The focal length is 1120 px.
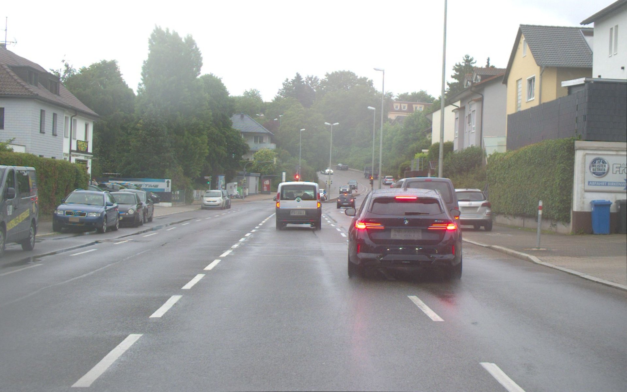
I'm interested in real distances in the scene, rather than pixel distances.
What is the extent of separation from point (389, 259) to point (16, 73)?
5470 cm

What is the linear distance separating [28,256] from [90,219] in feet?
45.3

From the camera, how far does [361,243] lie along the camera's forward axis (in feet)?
57.6

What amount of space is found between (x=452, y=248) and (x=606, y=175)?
757 inches

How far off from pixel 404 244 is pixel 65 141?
192ft

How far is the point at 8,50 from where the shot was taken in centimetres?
7298

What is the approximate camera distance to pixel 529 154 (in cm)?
4253

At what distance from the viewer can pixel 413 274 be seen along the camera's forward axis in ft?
57.4

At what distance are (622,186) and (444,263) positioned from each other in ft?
63.5

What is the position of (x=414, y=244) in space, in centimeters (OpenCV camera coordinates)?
(161, 81, 1749)

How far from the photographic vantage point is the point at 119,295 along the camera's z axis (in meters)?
15.5

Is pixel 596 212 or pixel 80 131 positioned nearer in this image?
pixel 596 212

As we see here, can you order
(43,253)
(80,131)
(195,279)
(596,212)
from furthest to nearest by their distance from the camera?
(80,131)
(596,212)
(43,253)
(195,279)

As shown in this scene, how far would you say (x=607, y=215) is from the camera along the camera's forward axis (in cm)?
3458

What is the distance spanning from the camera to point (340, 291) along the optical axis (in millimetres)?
17627

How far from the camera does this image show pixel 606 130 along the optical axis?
35.5 m

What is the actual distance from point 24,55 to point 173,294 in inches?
2558

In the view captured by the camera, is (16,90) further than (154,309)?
Yes

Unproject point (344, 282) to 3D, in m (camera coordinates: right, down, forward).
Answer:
(0.55, 1.47, 18.42)

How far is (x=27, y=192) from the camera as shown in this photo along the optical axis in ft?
80.3

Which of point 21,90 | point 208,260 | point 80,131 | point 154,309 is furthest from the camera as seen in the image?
point 80,131

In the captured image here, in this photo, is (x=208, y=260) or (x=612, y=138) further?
(x=612, y=138)

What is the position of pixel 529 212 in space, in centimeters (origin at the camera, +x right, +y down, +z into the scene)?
(824, 76, 4224)
